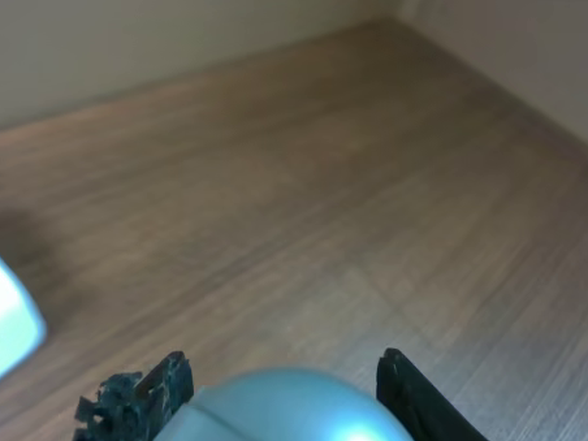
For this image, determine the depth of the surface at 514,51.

64.2 cm

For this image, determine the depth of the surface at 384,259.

38.4 cm

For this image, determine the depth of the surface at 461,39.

68.6 cm

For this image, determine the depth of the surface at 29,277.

29.2 cm

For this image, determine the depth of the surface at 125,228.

33.8 cm

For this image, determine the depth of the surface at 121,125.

41.0 cm

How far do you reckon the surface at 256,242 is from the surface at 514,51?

53.8 cm

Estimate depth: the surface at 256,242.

36.1 cm

